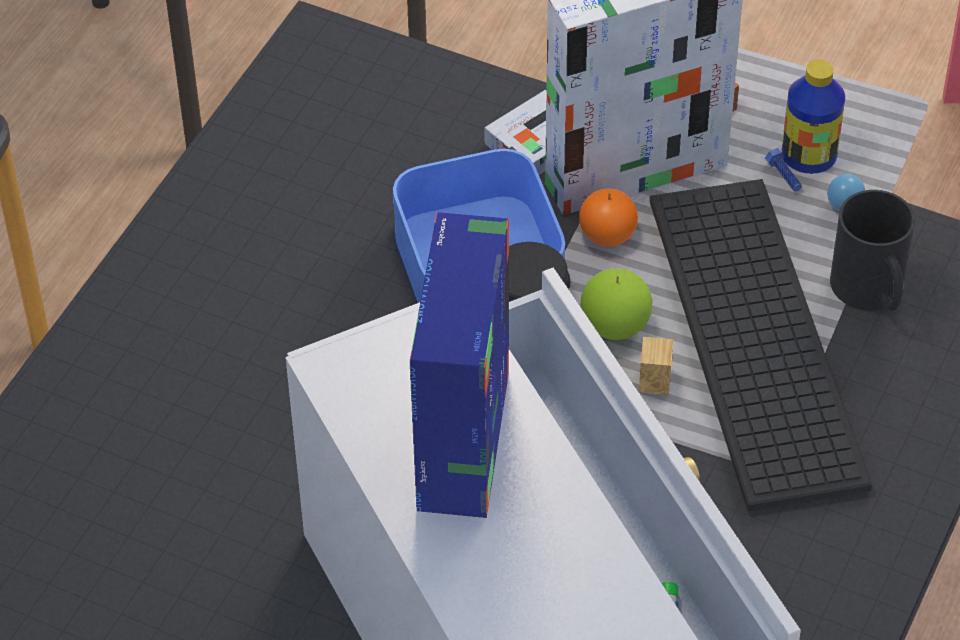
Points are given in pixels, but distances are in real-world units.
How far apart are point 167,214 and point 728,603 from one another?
0.909 metres

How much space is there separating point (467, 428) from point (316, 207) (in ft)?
2.541

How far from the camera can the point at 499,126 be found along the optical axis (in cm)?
299.9

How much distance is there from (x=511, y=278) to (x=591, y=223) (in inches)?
8.04

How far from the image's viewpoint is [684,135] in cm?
292.4

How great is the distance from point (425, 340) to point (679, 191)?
2.699ft

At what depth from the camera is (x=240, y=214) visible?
2.954 meters

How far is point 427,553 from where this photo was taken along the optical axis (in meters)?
2.311

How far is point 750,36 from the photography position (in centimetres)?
417.6

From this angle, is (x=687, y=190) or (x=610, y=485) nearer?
(x=610, y=485)

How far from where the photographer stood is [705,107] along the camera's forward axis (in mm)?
2902

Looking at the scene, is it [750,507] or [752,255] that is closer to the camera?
[750,507]

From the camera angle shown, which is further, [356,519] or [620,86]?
[620,86]

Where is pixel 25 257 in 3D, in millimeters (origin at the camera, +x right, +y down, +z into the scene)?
(-621, -85, 3609)

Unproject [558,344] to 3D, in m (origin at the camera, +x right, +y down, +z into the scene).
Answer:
(0.075, 0.024, 2.538)

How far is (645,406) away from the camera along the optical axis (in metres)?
2.424

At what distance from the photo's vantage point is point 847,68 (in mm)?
4129
